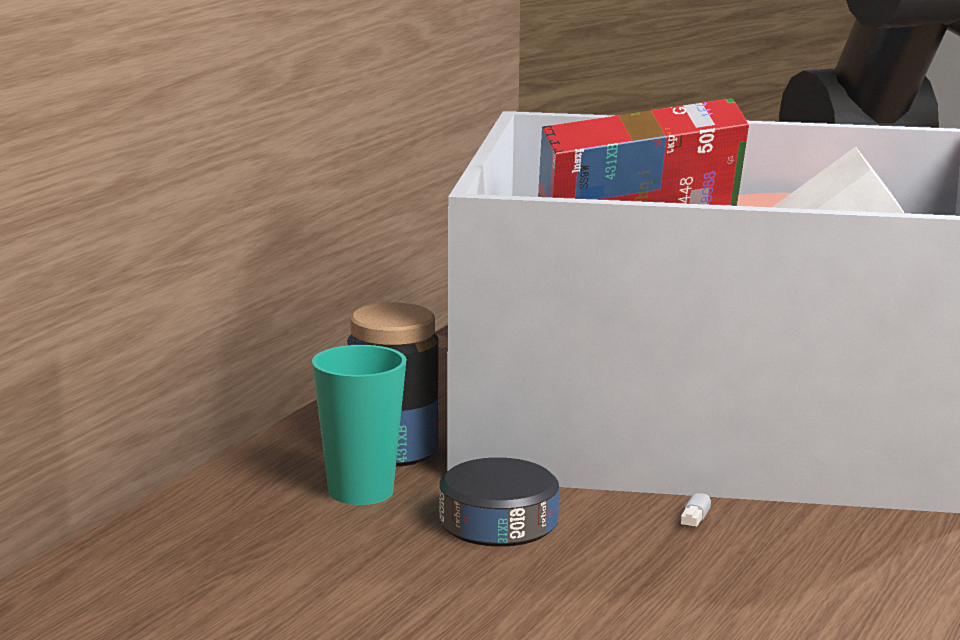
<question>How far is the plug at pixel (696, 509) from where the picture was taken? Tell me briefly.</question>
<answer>1.32 metres.</answer>
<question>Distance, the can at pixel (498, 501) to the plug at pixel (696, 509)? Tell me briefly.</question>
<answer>That's roughly 0.15 metres.</answer>
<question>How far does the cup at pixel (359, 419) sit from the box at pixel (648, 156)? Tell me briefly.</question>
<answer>Looks like 0.31 metres.</answer>
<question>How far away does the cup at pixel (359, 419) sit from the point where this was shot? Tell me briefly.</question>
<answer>I'd estimate 1.32 metres.</answer>
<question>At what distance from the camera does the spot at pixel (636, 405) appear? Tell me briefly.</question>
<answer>Roughly 1.36 metres from the viewpoint.</answer>
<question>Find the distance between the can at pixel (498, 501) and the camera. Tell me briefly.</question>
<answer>I'd estimate 1.28 metres.</answer>
